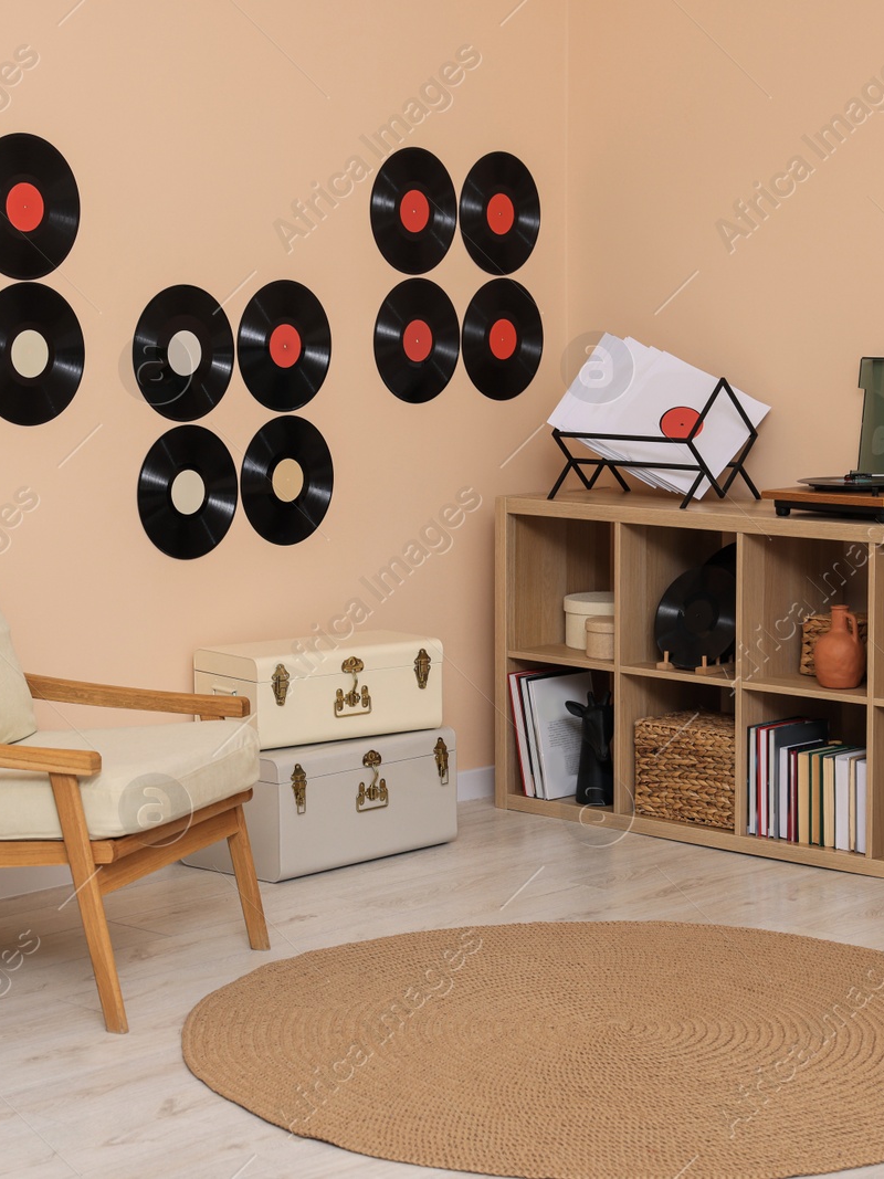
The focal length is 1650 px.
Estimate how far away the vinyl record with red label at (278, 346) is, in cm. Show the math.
Edges: (283, 280), (283, 411)
Real size ≈ 34.5 cm
Size in the image = 411 − 280 = 131 px
Distance from the camera = focal length × real size / size in the image = 1650 × 34.5 / 131 = 434.5 cm
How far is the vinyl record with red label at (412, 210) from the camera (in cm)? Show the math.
Edges: (412, 146), (412, 275)
Real size ≈ 35.8 cm
Size in the image = 275 − 146 = 129 px
Distance from the camera = focal length × real size / size in the image = 1650 × 35.8 / 129 = 457.9 cm
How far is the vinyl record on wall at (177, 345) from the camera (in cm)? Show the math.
Edges: (183, 285), (183, 421)
Real size ≈ 33.9 cm
Size in the image = 421 − 285 = 136 px
Distance from the camera = focal length × real size / size in the image = 1650 × 33.9 / 136 = 411.3 cm
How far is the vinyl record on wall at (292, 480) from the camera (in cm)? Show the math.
Edges: (285, 415), (285, 546)
Real size ≈ 34.5 cm
Size in the image = 546 − 415 = 131 px
Distance from the camera = focal length × real size / size in the image = 1650 × 34.5 / 131 = 434.5 cm
